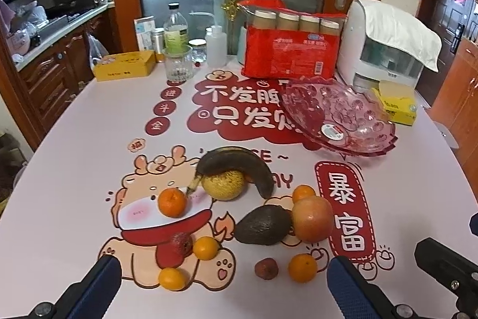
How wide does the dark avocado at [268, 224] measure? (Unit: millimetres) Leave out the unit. 71
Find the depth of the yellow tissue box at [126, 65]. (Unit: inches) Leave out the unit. 24.1
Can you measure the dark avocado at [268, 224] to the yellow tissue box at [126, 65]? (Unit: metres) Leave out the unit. 0.603
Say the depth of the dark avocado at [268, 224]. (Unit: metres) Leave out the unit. 0.317
